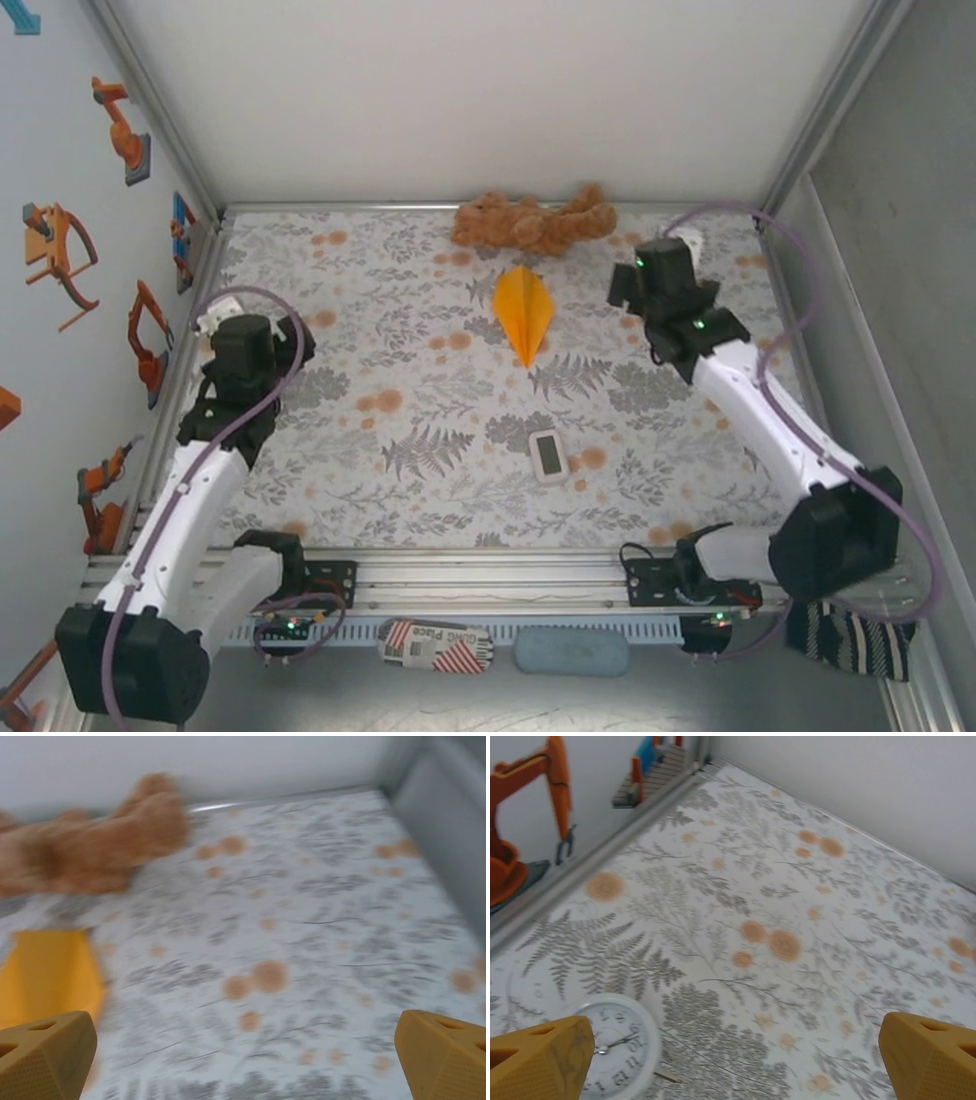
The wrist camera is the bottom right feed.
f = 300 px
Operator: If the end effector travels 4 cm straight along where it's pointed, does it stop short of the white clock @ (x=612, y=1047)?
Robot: yes
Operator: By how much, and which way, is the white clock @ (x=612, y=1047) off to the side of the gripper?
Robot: Something like 96 mm to the left.
